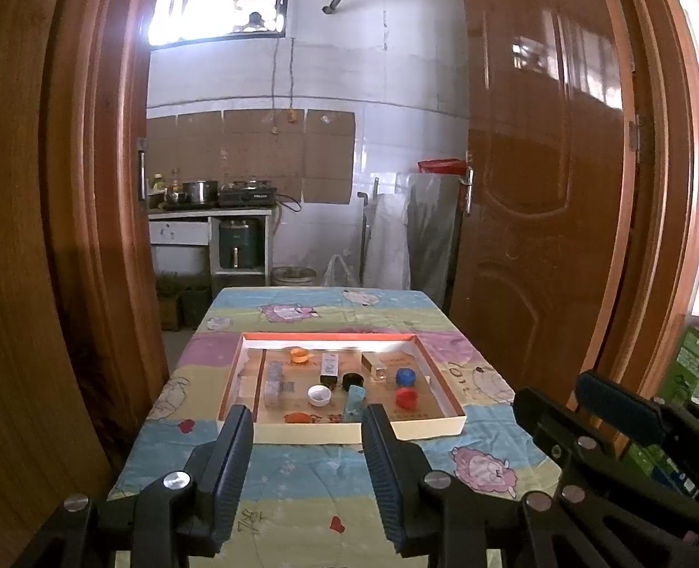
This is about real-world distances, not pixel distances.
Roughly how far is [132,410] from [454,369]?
0.49m

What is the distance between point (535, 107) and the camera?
0.78 metres

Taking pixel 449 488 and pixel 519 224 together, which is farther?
pixel 519 224

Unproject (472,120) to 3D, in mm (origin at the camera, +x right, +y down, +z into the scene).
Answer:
(495, -652, 1210)

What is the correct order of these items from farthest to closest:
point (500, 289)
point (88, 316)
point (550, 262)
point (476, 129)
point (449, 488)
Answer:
point (476, 129), point (500, 289), point (550, 262), point (88, 316), point (449, 488)

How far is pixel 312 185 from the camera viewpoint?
2302 millimetres

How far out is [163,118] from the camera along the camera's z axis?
6.553 ft

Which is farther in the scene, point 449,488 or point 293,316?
point 293,316

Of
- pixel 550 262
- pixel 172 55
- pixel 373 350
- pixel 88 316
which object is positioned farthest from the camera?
pixel 172 55

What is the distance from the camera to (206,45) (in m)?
1.90

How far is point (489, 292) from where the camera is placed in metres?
1.12

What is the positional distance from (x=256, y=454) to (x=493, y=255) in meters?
1.01

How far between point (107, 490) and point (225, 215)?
1.67m

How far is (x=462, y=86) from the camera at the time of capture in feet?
7.33

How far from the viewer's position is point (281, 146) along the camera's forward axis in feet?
7.21

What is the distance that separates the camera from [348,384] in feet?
1.54

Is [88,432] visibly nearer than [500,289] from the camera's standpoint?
Yes

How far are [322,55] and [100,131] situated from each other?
7.521 feet

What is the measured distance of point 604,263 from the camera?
1.883 ft

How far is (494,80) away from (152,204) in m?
1.83

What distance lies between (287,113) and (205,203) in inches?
34.19

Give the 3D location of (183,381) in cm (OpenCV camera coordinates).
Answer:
(-23.8, 13.8, 44.6)

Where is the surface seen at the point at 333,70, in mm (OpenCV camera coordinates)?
(-69, -1498, 2094)
